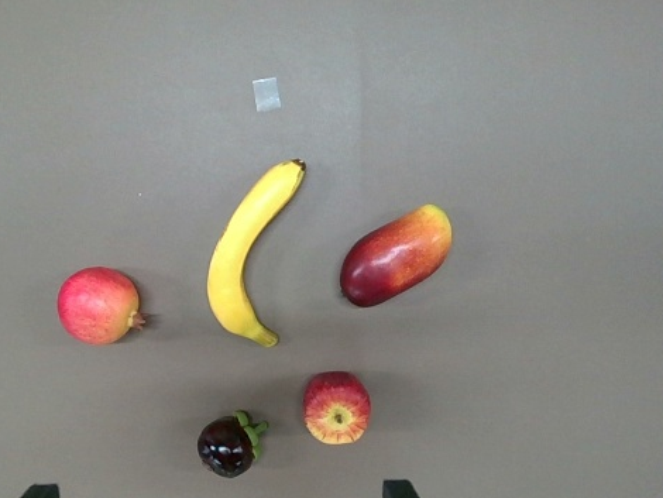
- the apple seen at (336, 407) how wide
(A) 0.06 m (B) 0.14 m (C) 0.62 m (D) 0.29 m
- (A)
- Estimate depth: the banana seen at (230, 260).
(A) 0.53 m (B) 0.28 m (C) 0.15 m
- (A)
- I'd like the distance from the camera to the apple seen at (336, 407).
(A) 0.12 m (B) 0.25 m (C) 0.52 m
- (C)
